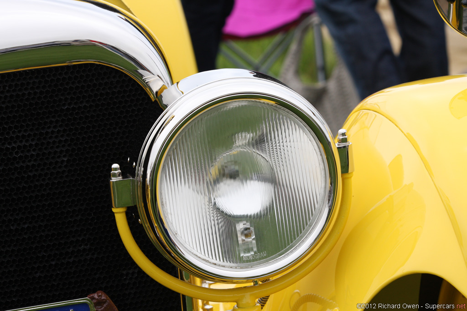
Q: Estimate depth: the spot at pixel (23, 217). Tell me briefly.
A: Approximately 1.027 m.
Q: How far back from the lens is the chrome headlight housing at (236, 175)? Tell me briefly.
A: Around 0.903 m.
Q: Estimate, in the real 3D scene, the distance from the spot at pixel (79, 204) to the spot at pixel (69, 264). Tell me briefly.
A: About 0.099 m, straight-line.
